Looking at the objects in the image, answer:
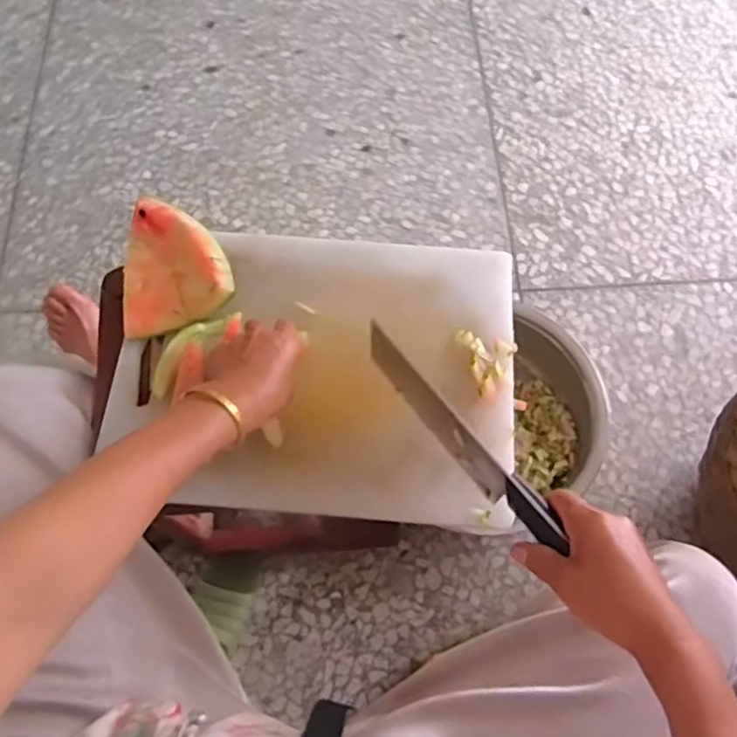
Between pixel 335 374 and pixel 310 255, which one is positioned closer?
pixel 335 374

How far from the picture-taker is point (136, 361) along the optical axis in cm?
64.8

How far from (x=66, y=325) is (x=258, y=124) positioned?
1.900 ft

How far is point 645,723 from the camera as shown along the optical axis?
18.89 inches

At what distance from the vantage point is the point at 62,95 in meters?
1.338

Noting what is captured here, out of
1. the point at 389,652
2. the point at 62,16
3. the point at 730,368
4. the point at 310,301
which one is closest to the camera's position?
the point at 310,301

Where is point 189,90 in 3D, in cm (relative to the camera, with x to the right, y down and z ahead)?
(-37.6, -58.5, 134.8)

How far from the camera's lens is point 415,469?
58.2cm

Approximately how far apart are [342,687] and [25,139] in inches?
47.10

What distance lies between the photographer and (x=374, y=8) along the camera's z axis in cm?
143.9

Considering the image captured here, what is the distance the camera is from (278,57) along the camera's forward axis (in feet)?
4.585

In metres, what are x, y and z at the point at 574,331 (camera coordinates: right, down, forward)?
(0.356, -0.064, 1.110)

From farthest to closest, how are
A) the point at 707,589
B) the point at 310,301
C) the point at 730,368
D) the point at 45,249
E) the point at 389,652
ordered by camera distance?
the point at 45,249, the point at 730,368, the point at 389,652, the point at 310,301, the point at 707,589

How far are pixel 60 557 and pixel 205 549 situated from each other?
0.612 m

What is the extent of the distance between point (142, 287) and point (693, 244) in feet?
3.247

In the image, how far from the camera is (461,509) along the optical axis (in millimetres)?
569

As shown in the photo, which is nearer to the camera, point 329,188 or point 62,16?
point 329,188

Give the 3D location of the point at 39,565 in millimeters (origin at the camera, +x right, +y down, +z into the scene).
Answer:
(-170, 102, 331)

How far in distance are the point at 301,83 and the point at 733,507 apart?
113.0 centimetres

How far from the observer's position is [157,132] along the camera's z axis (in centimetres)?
130.2

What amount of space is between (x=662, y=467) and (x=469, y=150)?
0.699 metres

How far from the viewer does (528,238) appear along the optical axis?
1.201 m
